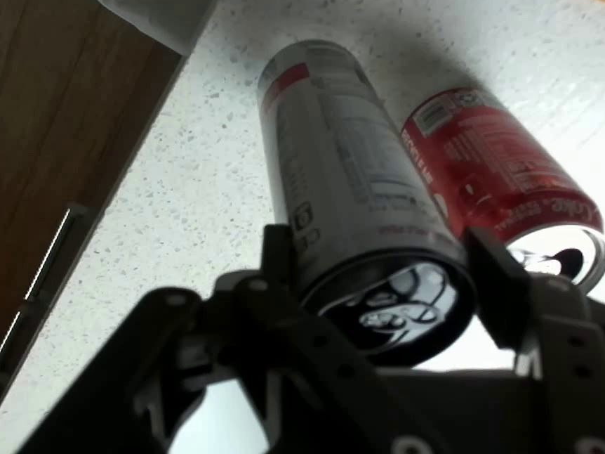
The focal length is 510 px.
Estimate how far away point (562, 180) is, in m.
0.215
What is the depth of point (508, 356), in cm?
45.5
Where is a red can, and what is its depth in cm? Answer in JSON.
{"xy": [501, 185], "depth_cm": 21.7}
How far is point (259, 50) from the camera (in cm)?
27.4
